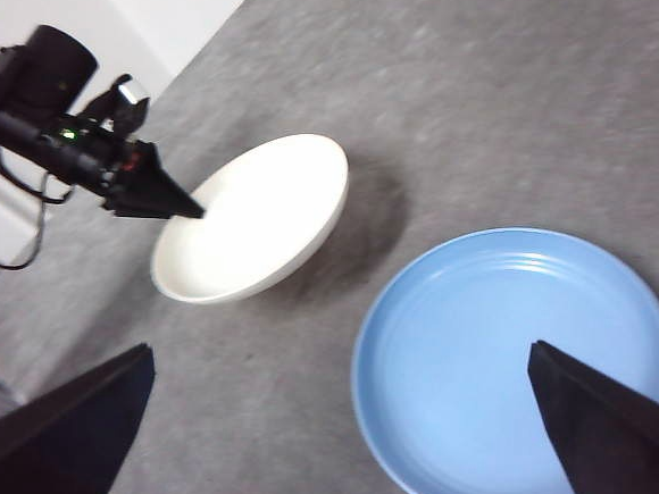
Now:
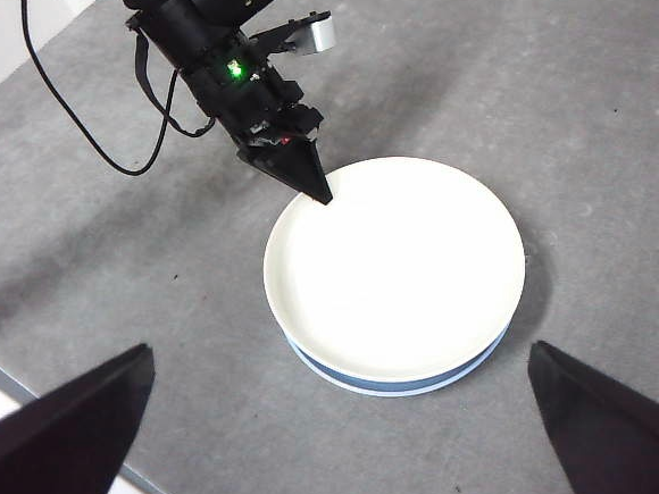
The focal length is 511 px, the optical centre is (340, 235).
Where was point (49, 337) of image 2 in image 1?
hidden
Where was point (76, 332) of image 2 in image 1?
[152, 423]
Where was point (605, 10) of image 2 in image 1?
out of view
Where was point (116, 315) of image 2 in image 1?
[190, 403]
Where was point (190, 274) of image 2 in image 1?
[264, 353]
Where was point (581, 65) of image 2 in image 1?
out of view
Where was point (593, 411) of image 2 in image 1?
on the gripper
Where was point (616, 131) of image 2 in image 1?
out of view
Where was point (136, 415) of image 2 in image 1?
on the gripper
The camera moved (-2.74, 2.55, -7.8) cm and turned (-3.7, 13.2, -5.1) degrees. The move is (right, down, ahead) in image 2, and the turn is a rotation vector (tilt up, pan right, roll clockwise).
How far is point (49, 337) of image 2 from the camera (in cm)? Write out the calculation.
Same point in image 1: hidden, so can't triangulate
Depth by eye ≈ 48.8 cm
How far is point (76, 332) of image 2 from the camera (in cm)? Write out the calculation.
Same point in image 1: (152, 423)
Lens distortion: small
With the camera's turn undone = (152, 423) rotated by (3.7, -13.2, 5.1) degrees = (-8, 383)
Shift in x = -8 − 76 = -84 px
Pixels from centre = -8 − 340 = -348 px
Depth = (focal length × move right − pixels from centre × move ahead) ÷ shift = (511 × (-2.74) − (-348) × (-7.8)) ÷ (-84) = (-1400.14 − 2714.4) ÷ (-84) = -4114.54 ÷ (-84) = 49.0 cm
